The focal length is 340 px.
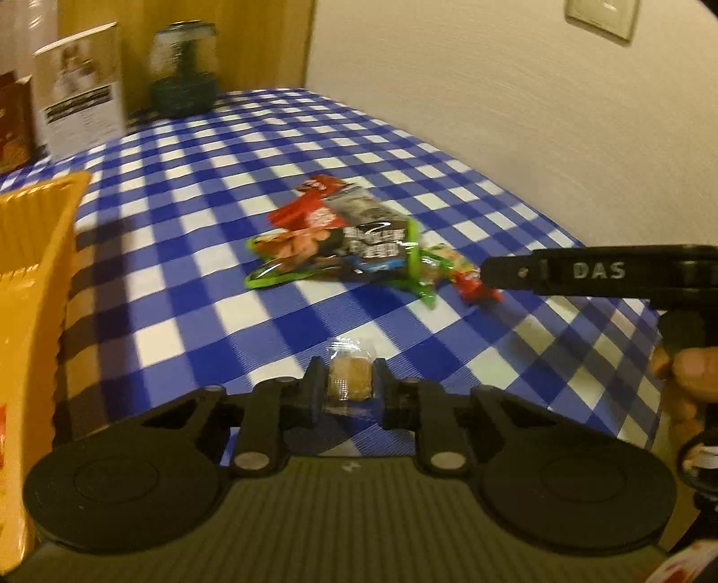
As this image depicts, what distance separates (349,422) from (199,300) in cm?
12.0

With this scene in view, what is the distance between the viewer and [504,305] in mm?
232

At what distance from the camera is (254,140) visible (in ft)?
1.31

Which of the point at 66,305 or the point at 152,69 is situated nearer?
the point at 66,305

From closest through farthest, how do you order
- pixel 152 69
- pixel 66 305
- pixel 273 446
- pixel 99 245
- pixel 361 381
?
pixel 273 446 → pixel 361 381 → pixel 66 305 → pixel 99 245 → pixel 152 69

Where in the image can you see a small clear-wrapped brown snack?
(349,379)

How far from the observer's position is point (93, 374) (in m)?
0.14

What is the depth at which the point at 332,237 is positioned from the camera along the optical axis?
8.11 inches

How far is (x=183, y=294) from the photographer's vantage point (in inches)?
7.87

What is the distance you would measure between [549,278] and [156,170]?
1.259ft

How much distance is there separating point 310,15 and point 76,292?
69.3 centimetres

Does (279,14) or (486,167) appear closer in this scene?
(486,167)

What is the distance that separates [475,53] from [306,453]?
0.47 metres

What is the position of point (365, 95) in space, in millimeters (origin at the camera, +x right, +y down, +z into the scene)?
(30, -339, 536)

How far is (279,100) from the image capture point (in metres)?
0.56

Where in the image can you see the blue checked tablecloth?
(188, 233)

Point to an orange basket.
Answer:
(32, 287)

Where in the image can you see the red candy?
[475,289]

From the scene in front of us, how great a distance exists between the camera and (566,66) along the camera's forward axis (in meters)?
0.26

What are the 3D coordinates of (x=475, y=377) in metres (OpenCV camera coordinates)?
(0.074, 0.056, 0.182)

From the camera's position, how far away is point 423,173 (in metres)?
0.38
